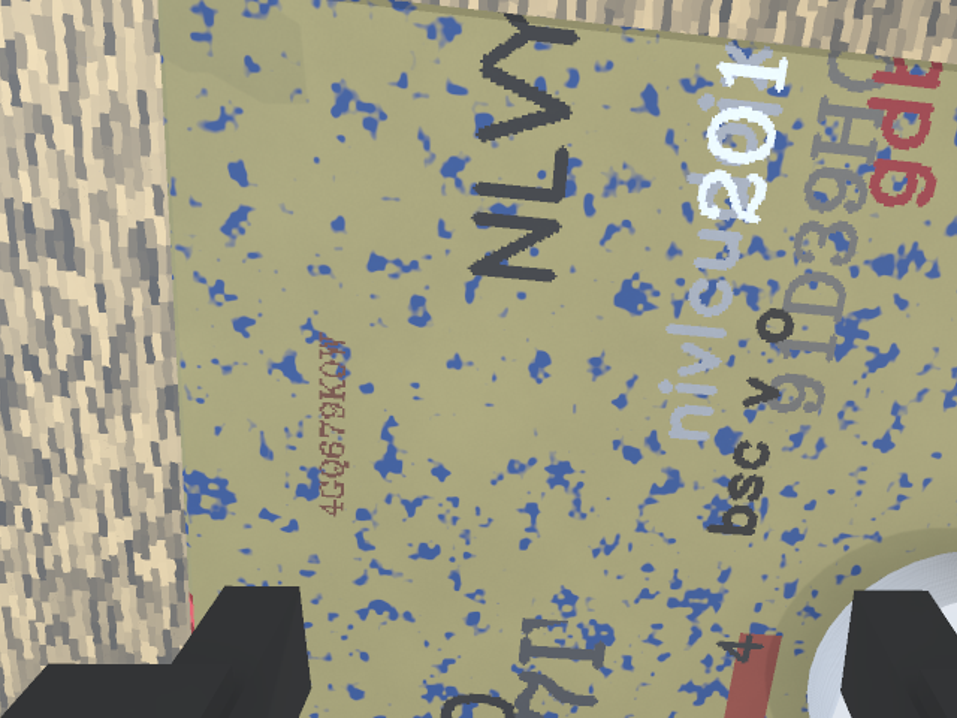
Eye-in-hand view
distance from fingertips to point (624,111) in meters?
Around 0.155 meters to point (624,111).
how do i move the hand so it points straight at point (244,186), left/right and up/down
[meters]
Roughly 0.092 meters left and 0.042 meters up.
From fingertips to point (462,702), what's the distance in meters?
0.197 meters, roughly.
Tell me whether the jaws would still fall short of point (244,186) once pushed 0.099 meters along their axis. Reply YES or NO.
YES
